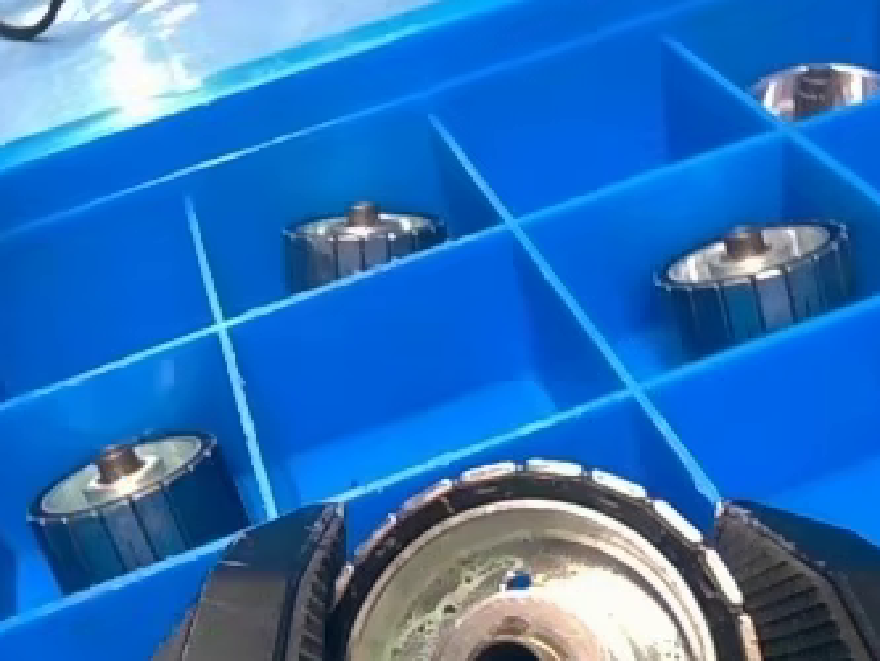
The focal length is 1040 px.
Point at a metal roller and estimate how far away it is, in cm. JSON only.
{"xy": [149, 501], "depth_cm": 16.5}
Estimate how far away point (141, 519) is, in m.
0.17
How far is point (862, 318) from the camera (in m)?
0.16
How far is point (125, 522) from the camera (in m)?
0.16
